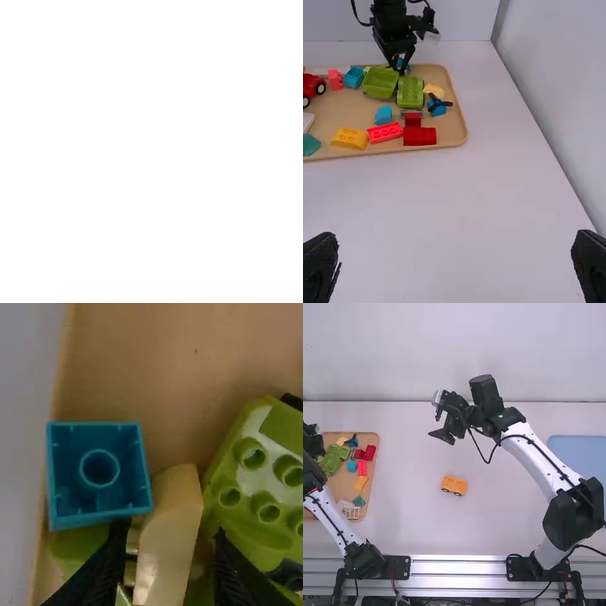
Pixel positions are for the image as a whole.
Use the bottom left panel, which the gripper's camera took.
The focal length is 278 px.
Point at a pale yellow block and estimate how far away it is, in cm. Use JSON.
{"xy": [169, 555], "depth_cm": 9.8}
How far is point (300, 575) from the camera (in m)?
0.106
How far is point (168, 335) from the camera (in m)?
0.102
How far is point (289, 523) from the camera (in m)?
0.100
